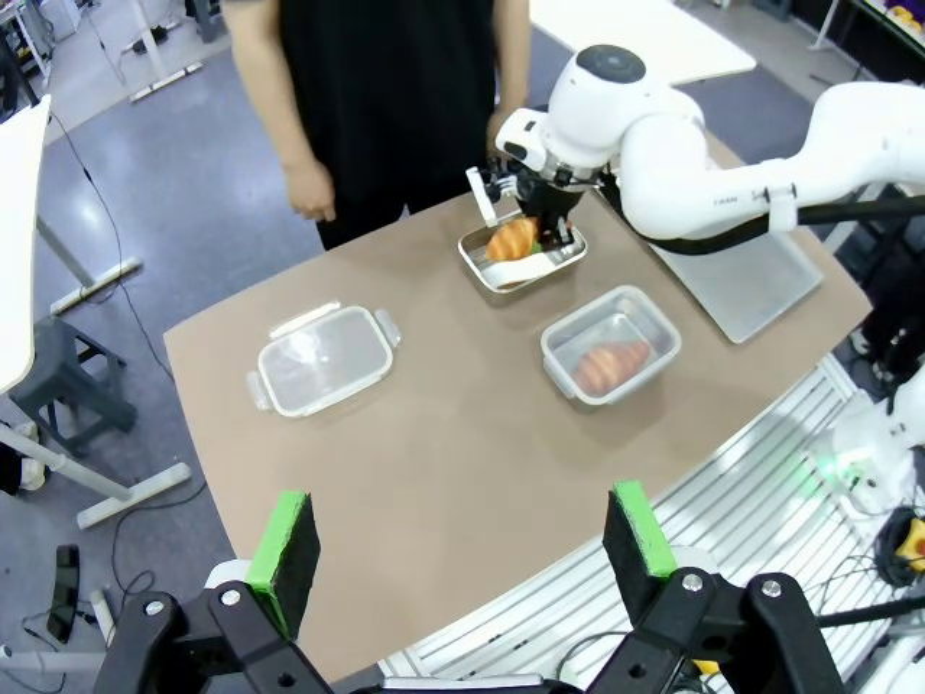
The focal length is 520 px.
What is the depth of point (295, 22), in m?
0.61
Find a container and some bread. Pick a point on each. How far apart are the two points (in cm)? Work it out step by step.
Container: pixel (622, 321), depth ~ 78.8 cm
Bread: pixel (612, 362), depth ~ 71.5 cm
Offset in the image plane ~ 7.3 cm
Depth offset = 78.8 - 71.5 = 7.3 cm
Total distance = sqrt(offset in the image plane**2 + depth offset**2) = sqrt(7.3**2 + 7.3**2) = 10.3 cm
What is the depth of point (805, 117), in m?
2.60
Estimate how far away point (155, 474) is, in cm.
153.2
